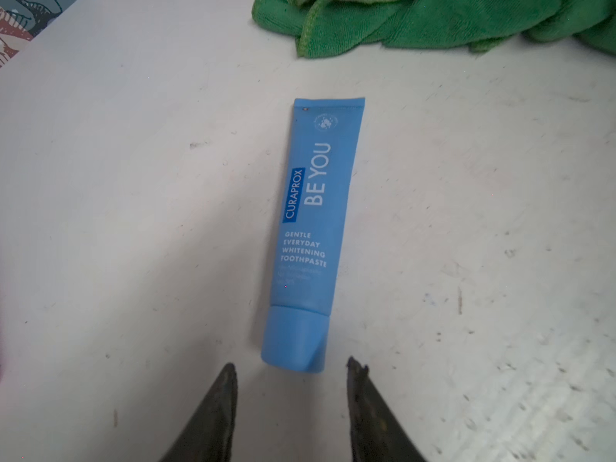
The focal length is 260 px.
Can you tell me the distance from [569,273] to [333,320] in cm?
10.3

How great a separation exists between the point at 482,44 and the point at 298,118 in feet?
0.374

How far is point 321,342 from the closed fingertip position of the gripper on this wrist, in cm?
2.5

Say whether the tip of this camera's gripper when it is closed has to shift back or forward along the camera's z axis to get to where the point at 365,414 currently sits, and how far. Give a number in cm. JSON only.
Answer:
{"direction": "back", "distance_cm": 2.2}

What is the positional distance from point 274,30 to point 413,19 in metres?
0.102

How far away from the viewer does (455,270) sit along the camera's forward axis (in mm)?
127

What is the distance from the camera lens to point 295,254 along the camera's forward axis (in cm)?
12.4

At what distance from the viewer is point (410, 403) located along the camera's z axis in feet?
0.380

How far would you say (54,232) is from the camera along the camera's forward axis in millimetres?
184

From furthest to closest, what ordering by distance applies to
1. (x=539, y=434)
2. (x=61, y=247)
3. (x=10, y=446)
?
(x=61, y=247)
(x=10, y=446)
(x=539, y=434)

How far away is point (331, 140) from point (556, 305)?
0.122m

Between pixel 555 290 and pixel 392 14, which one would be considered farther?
pixel 392 14

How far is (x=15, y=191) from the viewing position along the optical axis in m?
0.208

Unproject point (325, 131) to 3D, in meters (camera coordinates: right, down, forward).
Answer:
(0.010, -0.053, 0.148)

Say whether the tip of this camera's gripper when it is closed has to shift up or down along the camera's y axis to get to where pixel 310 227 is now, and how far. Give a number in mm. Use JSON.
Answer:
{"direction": "up", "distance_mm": 51}

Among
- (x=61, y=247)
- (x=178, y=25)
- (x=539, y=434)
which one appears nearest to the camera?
(x=539, y=434)

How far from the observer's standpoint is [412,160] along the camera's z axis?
5.80 inches

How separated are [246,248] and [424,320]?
0.321ft

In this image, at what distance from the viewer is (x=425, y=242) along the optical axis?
0.134m

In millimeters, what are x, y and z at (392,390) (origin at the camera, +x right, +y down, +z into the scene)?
(37, 66, 118)

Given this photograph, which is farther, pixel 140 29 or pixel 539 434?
pixel 140 29

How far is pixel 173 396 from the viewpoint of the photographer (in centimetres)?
13.4

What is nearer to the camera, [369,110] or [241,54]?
[369,110]

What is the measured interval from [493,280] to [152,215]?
19.9 cm

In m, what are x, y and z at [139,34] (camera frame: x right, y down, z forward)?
(-0.169, -0.184, 0.243)

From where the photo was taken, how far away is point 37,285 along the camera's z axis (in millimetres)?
172

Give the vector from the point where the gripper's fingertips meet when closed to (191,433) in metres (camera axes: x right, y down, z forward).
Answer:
(-0.022, -0.002, -0.032)
